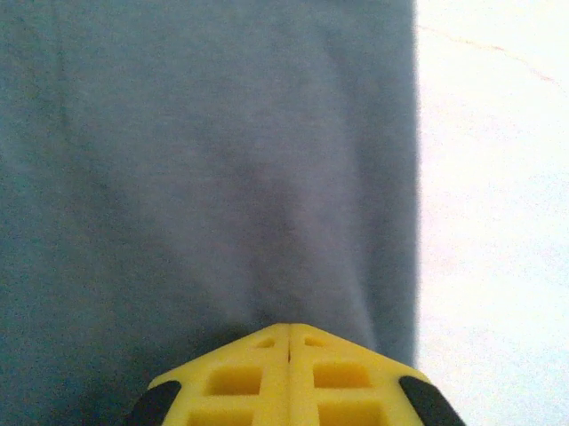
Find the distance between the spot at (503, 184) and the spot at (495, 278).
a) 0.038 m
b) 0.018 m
a
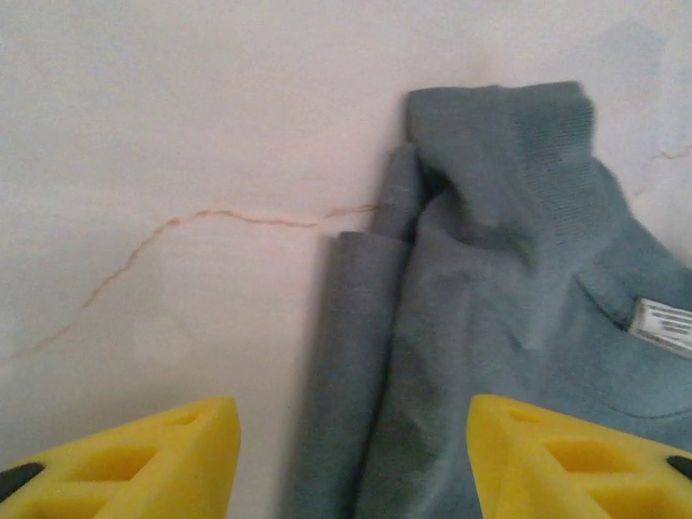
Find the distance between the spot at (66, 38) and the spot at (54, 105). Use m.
0.015 m
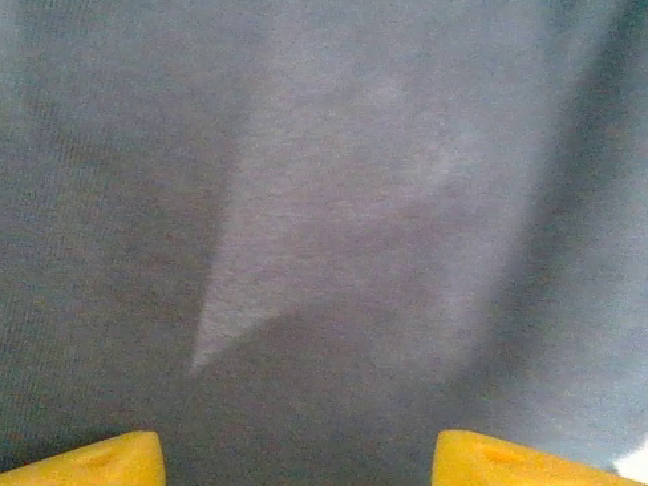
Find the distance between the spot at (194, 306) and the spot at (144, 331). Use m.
0.009 m
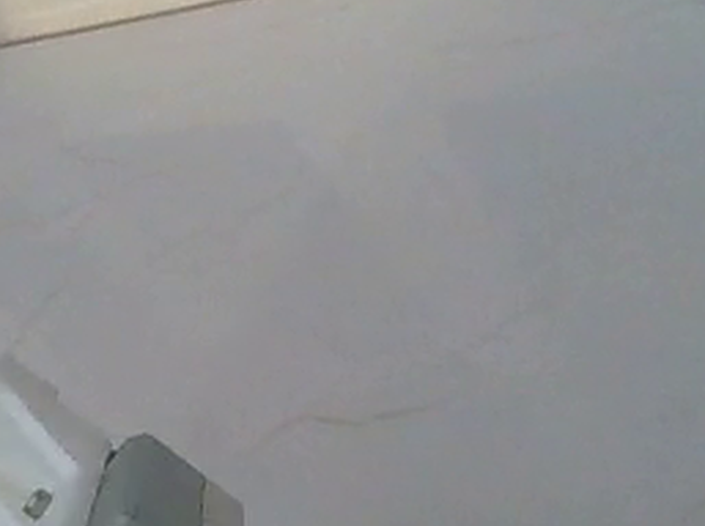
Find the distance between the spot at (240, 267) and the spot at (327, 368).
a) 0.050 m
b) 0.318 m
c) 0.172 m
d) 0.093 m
d
